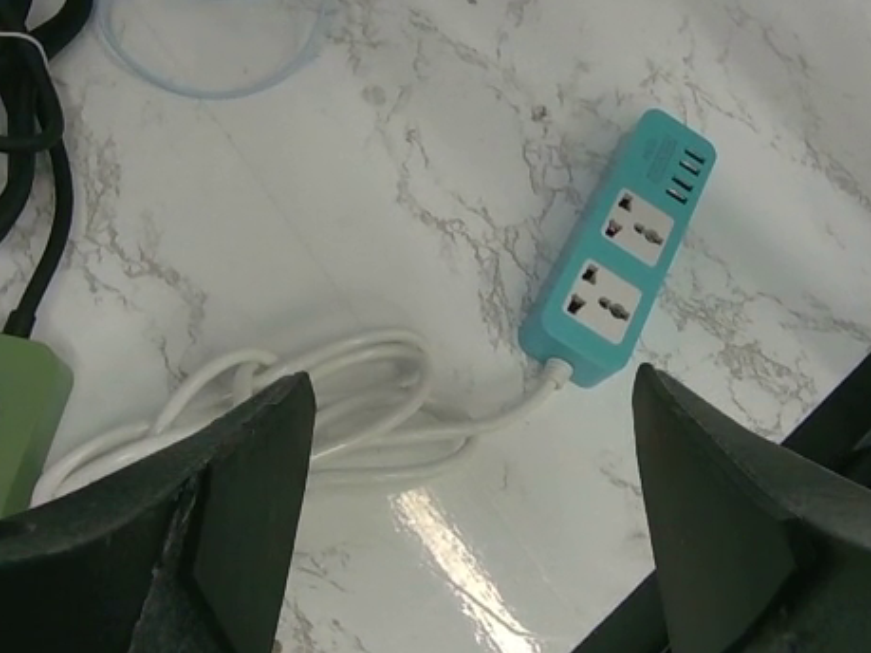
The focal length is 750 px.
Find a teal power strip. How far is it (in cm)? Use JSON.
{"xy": [589, 316], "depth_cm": 35.9}
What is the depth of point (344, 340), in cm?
34.5
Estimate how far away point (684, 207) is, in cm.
39.9
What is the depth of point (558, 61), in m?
0.45
